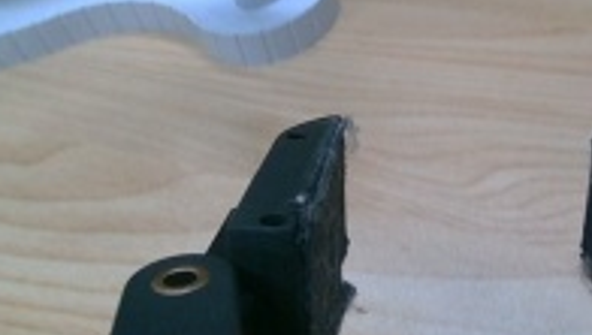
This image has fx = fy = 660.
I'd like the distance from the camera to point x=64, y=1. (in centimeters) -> 29.5 cm.
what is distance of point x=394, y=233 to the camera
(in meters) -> 0.191 m.
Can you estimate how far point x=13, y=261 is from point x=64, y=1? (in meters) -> 0.122 m.
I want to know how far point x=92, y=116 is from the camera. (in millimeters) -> 261 mm.
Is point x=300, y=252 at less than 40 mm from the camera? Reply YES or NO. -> NO.
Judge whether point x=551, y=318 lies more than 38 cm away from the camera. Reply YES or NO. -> NO.
